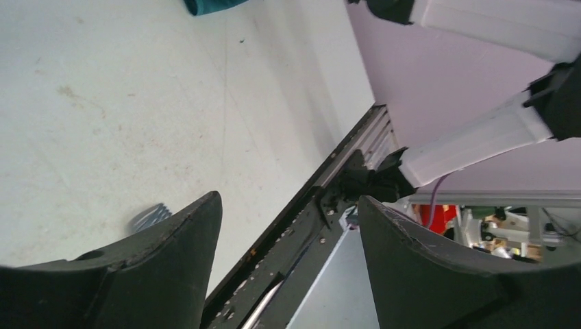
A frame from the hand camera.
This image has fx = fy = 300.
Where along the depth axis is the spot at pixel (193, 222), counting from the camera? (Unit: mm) That's 107 millimetres.
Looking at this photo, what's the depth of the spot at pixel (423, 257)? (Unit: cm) Roughly 7.6 centimetres from the viewpoint.
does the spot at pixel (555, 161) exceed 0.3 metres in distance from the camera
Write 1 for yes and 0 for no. 1
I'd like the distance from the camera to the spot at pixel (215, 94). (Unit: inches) Close to 15.2 inches.
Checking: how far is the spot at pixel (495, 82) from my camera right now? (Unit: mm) Roughly 641 millimetres from the viewpoint.
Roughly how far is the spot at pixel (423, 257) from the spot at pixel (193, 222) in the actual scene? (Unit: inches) The distance is about 3.0 inches.
